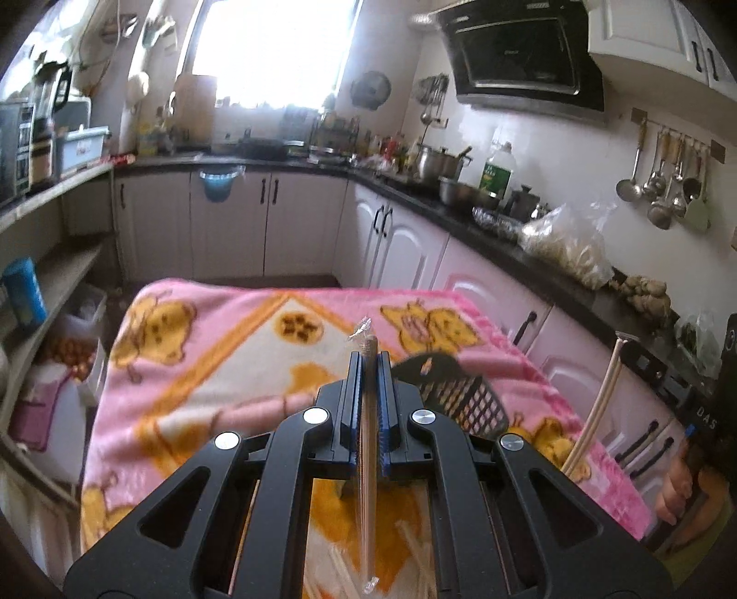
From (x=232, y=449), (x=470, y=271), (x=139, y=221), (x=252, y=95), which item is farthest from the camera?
(x=252, y=95)

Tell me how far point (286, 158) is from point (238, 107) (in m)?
0.638

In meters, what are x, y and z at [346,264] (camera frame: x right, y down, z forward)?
(-0.119, -0.158, 1.548)

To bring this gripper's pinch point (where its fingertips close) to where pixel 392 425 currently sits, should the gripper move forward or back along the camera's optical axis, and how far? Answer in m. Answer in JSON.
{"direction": "back", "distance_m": 0.053}

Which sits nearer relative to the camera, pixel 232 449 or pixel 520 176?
pixel 232 449

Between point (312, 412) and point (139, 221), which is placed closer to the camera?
point (312, 412)

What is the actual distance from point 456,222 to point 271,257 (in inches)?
42.49

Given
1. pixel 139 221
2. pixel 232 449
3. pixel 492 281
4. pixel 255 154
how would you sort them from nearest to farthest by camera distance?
pixel 232 449 < pixel 492 281 < pixel 139 221 < pixel 255 154

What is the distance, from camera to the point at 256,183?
124.3 centimetres

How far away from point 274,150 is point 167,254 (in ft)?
2.615

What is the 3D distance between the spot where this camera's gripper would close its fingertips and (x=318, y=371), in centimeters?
31.5

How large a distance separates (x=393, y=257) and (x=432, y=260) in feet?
0.804

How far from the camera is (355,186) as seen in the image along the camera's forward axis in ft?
4.574

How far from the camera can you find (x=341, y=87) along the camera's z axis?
1588mm

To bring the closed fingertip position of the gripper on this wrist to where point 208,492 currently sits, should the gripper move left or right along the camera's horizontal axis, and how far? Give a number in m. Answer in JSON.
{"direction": "left", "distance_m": 0.037}

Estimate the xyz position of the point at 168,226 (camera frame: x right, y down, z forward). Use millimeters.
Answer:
(-1003, -339, 1140)

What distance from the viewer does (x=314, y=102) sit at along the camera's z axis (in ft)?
5.340

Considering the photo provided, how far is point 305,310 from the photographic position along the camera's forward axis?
554 mm

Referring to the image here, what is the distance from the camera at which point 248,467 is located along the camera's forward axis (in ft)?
0.208

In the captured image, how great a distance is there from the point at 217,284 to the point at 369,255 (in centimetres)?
84.4

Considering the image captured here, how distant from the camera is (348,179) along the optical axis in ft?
4.720

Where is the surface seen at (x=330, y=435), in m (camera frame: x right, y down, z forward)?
(-0.011, 0.042, 0.076)

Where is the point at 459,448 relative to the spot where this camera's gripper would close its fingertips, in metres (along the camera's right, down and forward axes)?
(0.024, 0.006, -0.066)

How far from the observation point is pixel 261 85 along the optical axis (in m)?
1.428

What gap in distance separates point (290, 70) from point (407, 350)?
6.475 feet

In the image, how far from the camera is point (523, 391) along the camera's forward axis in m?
0.462
